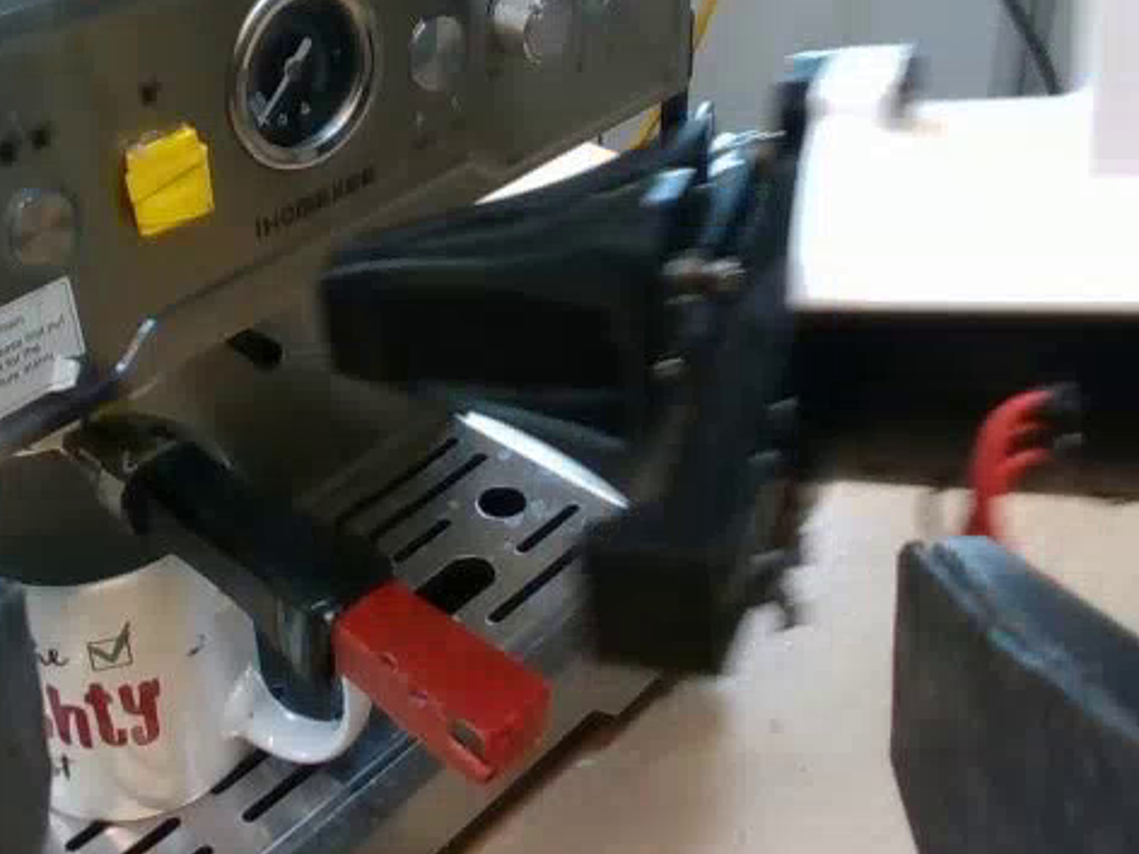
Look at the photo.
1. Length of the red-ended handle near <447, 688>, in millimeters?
48 mm
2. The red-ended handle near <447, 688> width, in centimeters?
2.3 cm
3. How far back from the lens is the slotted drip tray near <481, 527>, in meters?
0.545 m
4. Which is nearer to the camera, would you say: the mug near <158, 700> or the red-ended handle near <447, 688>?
the red-ended handle
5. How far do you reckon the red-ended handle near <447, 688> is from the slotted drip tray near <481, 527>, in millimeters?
251 mm
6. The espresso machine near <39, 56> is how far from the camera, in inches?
11.4 in
